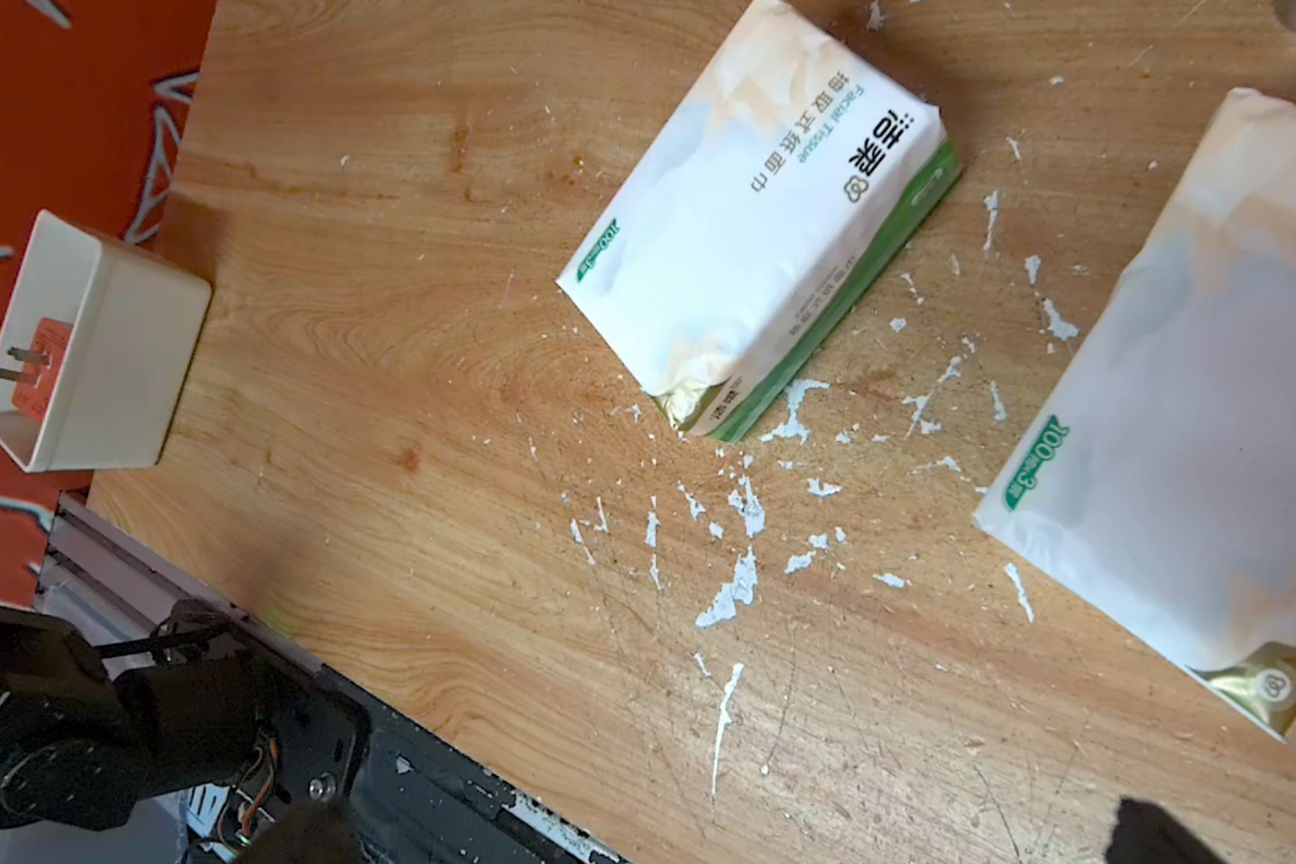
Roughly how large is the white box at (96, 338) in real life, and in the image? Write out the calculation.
Physical size ≈ 14.3 cm
Opposite edges: (55, 470), (126, 246)
Size in the image = √((126 - 55)² + (470 - 246)²) = 235 px
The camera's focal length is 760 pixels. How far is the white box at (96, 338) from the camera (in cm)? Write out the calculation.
Distance from the camera = focal length · physical size / size in the image = 760 · 14.3 / 235 = 46.2 cm
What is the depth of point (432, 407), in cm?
41.7
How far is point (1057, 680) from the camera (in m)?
0.253
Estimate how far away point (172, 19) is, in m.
0.615
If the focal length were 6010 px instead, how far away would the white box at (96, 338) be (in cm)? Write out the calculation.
Distance from the camera = focal length · physical size / size in the image = 6010 · 14.3 / 235 = 365.7 cm
